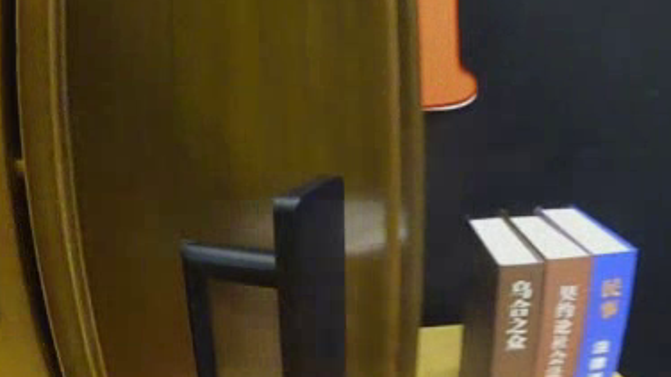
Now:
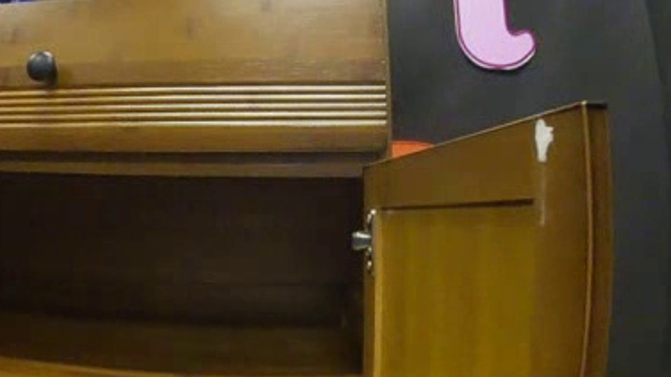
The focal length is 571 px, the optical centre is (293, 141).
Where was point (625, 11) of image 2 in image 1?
out of view
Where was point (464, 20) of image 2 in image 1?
out of view
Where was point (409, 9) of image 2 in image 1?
out of view
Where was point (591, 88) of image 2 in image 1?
out of view
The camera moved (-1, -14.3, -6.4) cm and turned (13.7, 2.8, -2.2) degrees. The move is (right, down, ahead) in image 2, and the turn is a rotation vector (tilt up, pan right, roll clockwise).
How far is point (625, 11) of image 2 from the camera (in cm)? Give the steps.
Same point in image 1: out of view, so can't triangulate
Depth ~ 104.6 cm
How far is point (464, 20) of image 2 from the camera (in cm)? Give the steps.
Same point in image 1: out of view, so can't triangulate
Depth ~ 102.0 cm
